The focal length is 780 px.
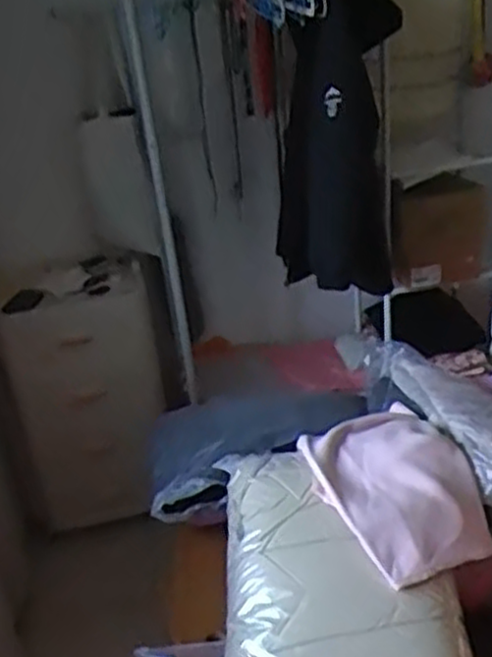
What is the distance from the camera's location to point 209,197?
232.2 cm

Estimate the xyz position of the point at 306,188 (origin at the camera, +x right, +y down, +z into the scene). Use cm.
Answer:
(14.2, -32.7, 185.2)

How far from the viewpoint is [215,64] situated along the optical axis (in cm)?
220.8

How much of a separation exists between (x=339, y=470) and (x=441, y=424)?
0.230 metres

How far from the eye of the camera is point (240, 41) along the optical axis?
2.185 meters

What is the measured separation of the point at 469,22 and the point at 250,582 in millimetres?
1784

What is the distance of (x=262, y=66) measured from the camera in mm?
2186

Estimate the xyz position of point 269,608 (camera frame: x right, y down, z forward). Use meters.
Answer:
(0.034, 0.401, 1.096)

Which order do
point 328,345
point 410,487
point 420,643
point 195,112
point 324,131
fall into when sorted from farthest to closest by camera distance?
point 328,345 → point 195,112 → point 324,131 → point 410,487 → point 420,643

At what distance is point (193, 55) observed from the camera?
2.223 m

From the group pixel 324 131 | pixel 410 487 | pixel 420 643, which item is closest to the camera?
pixel 420 643

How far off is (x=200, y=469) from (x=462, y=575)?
549mm

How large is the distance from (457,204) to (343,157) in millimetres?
491

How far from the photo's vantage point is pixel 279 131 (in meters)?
2.308

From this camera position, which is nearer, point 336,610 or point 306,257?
point 336,610

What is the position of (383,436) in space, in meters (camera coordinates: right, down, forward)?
(0.227, 0.178, 1.279)

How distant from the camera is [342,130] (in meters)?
1.760

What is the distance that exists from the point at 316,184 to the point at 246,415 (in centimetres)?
56.3

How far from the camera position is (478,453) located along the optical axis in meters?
1.245

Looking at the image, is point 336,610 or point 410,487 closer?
point 336,610

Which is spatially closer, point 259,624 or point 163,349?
point 259,624

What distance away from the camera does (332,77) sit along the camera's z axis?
1723 mm

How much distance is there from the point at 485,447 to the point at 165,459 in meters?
0.745
